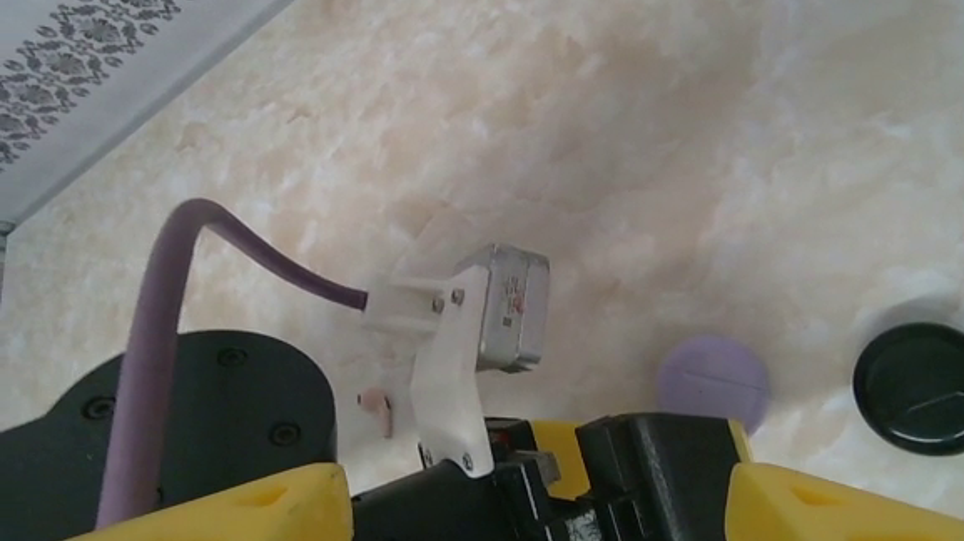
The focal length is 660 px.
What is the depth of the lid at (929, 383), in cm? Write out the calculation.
Physical size: about 4.8 cm
Endpoints: (929, 323), (929, 455)
Size in the image = 455 - 323 = 132 px
Distance from the camera = focal length * physical size / size in the image = 660 * 4.8 / 132 = 24.0 cm
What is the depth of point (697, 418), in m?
0.21
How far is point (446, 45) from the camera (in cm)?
44.1
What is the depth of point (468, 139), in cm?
41.1
